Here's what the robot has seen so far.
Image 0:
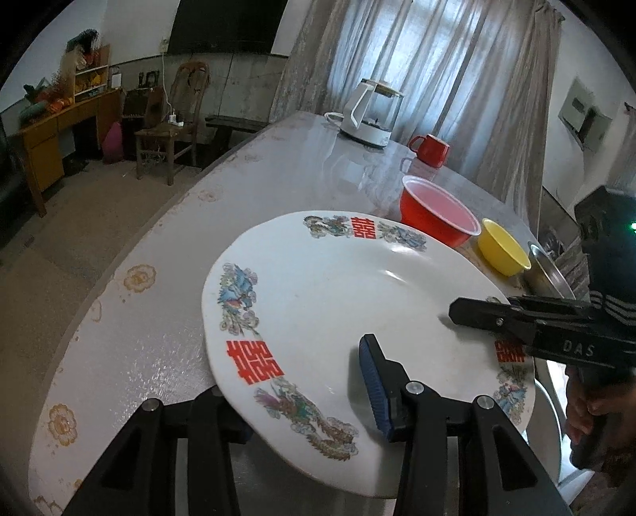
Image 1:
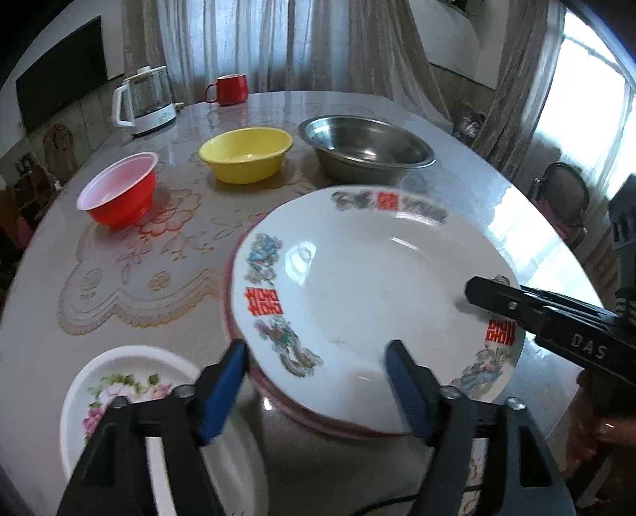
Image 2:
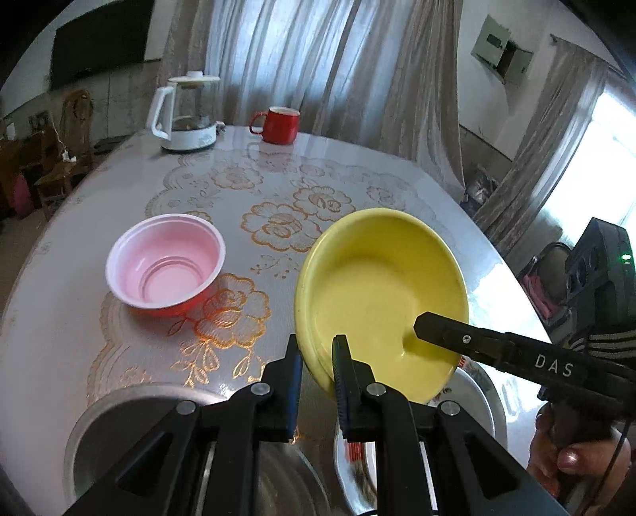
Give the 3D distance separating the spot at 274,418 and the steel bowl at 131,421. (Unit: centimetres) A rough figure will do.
About 12 cm.
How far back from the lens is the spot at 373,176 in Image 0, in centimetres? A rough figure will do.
About 38 cm.
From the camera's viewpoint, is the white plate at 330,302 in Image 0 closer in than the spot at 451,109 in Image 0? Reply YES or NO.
YES.
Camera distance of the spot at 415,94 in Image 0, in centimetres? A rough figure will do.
About 127 cm.
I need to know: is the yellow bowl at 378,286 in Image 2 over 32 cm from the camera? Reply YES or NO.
NO.
